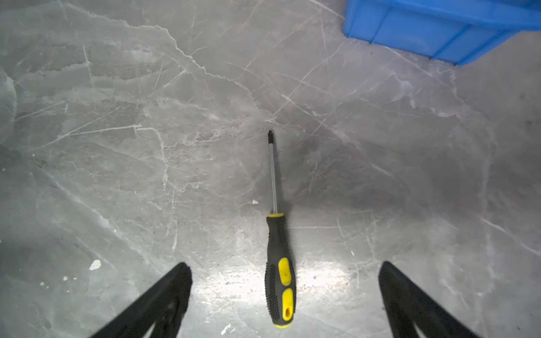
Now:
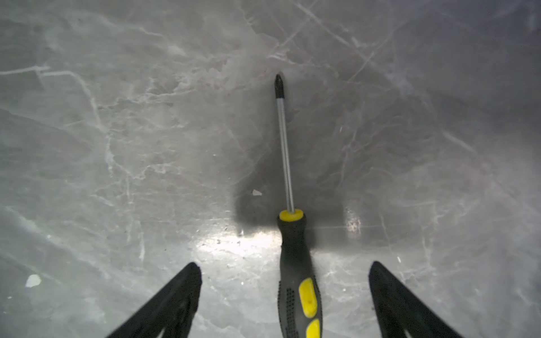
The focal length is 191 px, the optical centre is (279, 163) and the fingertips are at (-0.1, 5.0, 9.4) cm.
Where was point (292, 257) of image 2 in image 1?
[275, 242]
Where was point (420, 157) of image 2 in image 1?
[358, 180]
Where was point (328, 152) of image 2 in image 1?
[300, 176]
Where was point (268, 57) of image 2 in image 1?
[265, 121]
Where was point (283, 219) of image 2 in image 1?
[270, 216]
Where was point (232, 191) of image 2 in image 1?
[239, 200]
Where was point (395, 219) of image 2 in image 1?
[347, 222]
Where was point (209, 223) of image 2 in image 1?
[222, 223]
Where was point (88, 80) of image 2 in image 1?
[161, 132]
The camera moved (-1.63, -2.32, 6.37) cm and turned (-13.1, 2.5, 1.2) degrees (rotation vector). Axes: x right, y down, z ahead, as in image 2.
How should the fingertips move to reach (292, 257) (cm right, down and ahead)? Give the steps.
In image 1: (275, 242)
Lens distortion: small
Without the rotation = (275, 242) rotated by (13.1, -2.5, -1.2) degrees = (268, 195)
Disparity in y = 195 − 257 = -62 px
Pixels from centre = 195 − 163 = 32 px
Depth = (focal length × move down − pixels from centre × move ahead) / disparity = (191 × (-2.32) − 32 × 6.37) / (-62) = (-443.12 − 203.84) / (-62) = -646.96 / (-62) = 10.4 cm
Right of the camera ≈ 0.7 cm
Down from the camera ≈ 4.8 cm
From the fingertips = (right, down, depth) − fingertips = (0.7, 4.8, 10.4) − (-0.1, 5.0, 9.4) = (0.8, -0.2, 1.0) cm
Between the fingers? maybe
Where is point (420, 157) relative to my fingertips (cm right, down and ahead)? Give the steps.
In image 1: (358, 180)
Lens distortion: small
Without the rotation = (358, 180) rotated by (13.1, -2.5, -1.2) degrees = (349, 135)
Disparity in x = 349 − 420 = -71 px
Pixels from centre = 349 − 279 = 70 px
Depth = (focal length × move right − pixels from centre × move ahead) / disparity = (191 × (-1.63) − 70 × 6.37) / (-71) = (-311.33 − 445.9) / (-71) = -757.23 / (-71) = 10.7 cm
Right of the camera = (x − centre x) × depth / focal length = (420 − 279) × 10.7 / 191 = 7.9 cm
Down from the camera = (y − centre y) × depth / focal length = (157 − 163) × 10.7 / 191 = -0.3 cm
From the fingertips = (right, down, depth) − fingertips = (7.9, -0.3, 10.7) − (-0.1, 5.0, 9.4) = (8.0, -5.3, 1.3) cm
Between the fingers? no
